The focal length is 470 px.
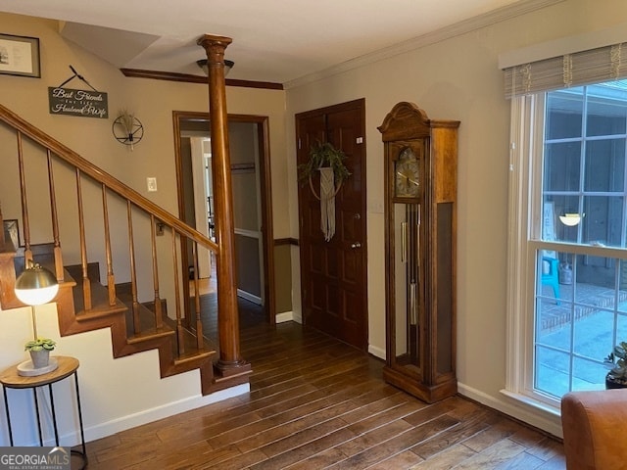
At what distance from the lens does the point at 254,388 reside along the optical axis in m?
3.26

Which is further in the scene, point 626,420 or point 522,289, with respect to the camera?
point 522,289

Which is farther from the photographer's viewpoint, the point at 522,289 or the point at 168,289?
the point at 168,289

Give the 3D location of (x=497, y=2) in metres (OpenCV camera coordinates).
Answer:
(0.98, -1.24, 2.49)

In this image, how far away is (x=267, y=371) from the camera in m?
3.55

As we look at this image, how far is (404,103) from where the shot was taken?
114 inches

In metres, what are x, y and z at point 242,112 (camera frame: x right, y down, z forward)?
(-0.66, -1.14, 4.33)

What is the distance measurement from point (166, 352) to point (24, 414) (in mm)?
766

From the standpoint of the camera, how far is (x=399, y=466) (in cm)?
233

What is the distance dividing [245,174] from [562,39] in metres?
3.58

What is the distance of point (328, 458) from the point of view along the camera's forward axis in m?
2.42

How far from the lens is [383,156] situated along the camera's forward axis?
10.9ft

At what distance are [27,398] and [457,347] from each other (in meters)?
2.52

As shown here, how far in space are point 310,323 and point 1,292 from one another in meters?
2.76

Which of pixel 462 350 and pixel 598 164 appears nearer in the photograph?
pixel 598 164

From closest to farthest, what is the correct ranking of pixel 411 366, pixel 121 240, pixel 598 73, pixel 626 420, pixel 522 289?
pixel 626 420
pixel 598 73
pixel 522 289
pixel 411 366
pixel 121 240

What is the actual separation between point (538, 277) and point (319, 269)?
2.11 meters

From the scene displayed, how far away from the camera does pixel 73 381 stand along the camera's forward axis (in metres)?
2.57

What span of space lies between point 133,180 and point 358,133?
186cm

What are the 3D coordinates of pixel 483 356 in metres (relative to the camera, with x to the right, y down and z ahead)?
(1.06, 0.76, 2.91)

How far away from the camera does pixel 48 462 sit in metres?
2.21

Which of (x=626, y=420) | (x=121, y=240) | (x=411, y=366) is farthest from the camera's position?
(x=121, y=240)

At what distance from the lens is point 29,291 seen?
7.05 feet
